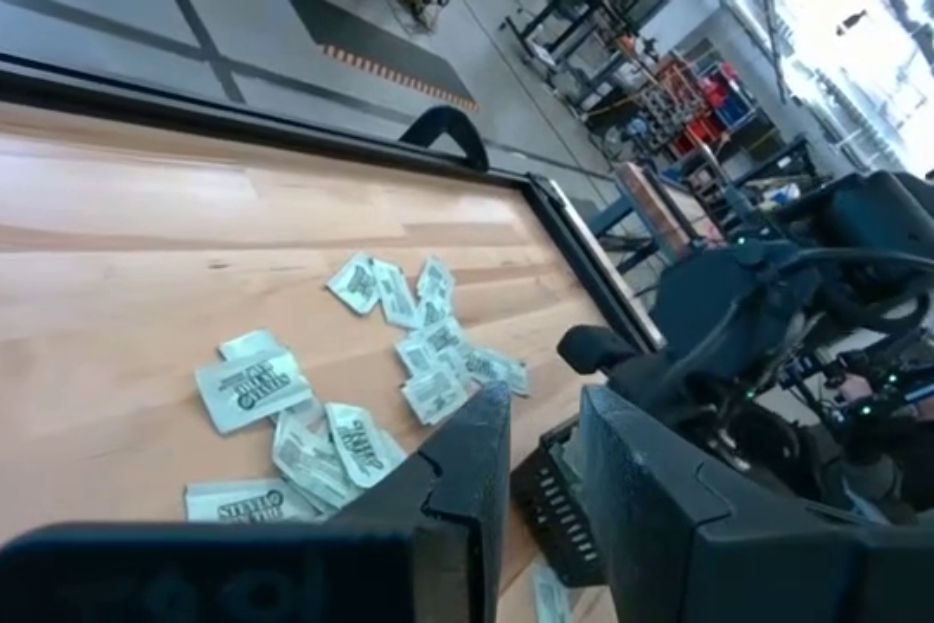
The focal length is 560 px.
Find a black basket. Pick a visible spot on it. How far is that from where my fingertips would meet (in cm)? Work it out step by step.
Where the fingertips would meet: pixel (552, 414), depth ≈ 11.0 cm
Black basket: pixel (543, 499), depth ≈ 39.3 cm
Ahead = object depth − fingertip depth = 39.3 − 11.0 = 28.3 cm
Right of the fingertips ≈ 2.1 cm
Down from the fingertips ≈ 10.9 cm
Straight-line distance = √(ahead² + right² + down²) = √(28.3² + 2.1² + 10.9²) = 30.4 cm
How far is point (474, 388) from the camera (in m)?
0.45
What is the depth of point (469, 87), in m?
3.51
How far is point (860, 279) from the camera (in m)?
0.30
